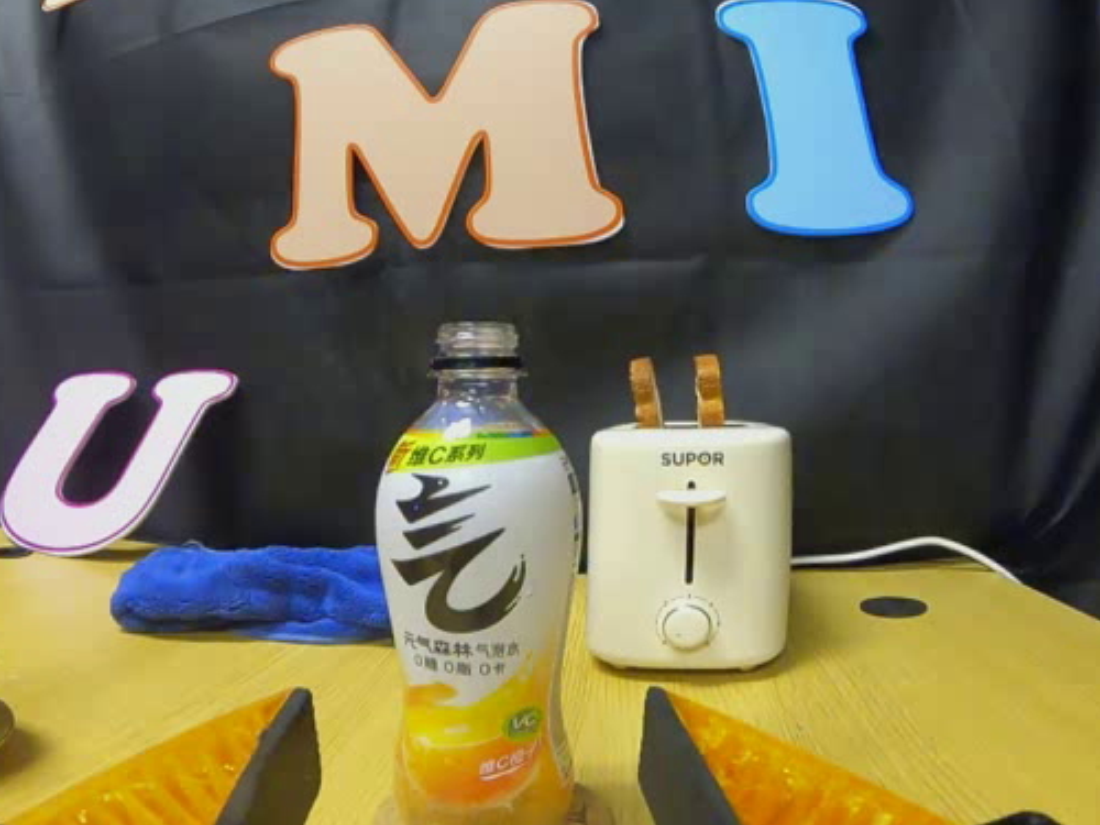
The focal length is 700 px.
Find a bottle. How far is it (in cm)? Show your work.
Position in the image: (482, 513)
Edge pixels: (386, 592), (570, 592)
Span in the image = 570 - 386 = 184 px
Real span ≈ 5.6 cm
Distance = focal length * real span / span in the image = 700 * 5.6 / 184 = 21.3 cm
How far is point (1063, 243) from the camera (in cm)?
53.3
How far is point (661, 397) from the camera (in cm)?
66.0
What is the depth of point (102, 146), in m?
0.785
